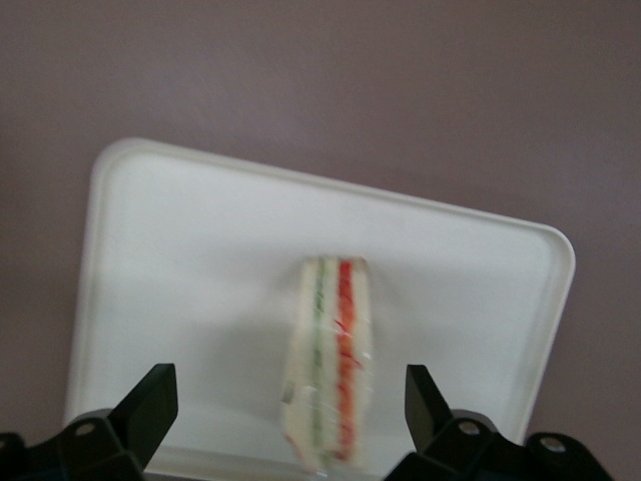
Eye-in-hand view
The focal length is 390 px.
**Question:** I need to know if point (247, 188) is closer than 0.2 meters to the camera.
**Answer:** no

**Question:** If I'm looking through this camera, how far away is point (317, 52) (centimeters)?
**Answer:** 28.9 centimeters

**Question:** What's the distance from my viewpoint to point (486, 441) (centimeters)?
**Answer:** 9.9 centimeters

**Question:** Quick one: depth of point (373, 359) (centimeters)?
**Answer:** 32.9 centimeters

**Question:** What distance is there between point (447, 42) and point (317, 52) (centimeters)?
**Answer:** 9.8 centimeters

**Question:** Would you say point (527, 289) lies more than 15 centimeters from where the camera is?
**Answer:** yes

